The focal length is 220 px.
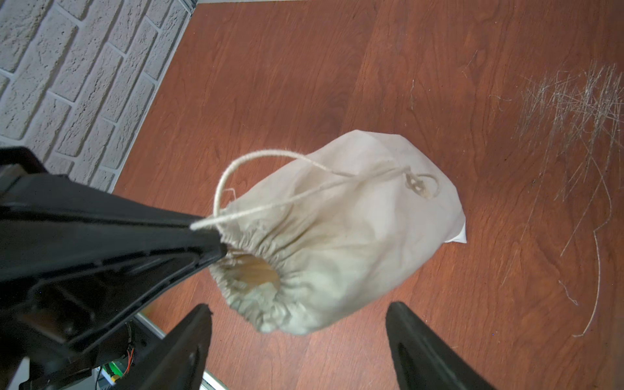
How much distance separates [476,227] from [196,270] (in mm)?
343

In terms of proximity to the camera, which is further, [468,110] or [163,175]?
[163,175]

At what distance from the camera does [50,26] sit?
1.459 feet

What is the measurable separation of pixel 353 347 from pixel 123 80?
0.769 meters

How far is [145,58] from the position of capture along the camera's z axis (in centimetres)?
61.0

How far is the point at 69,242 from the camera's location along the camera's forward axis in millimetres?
76

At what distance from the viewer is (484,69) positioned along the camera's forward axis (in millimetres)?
339

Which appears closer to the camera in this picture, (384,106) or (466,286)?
(466,286)

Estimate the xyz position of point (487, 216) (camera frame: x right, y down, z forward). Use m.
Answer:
(0.252, 0.031, 0.294)

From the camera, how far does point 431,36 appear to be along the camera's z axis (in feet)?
1.240

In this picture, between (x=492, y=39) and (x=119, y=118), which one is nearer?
(x=492, y=39)

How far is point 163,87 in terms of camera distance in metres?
0.582

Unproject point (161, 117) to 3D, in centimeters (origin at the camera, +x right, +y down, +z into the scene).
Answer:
(-35.4, -17.5, 55.6)

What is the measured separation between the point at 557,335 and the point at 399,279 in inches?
11.05

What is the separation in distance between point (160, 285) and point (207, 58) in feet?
1.951

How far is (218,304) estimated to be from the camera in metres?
0.388

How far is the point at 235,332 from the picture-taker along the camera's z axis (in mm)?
367

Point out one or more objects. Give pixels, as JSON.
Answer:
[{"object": "knot", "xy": [417, 185]}]
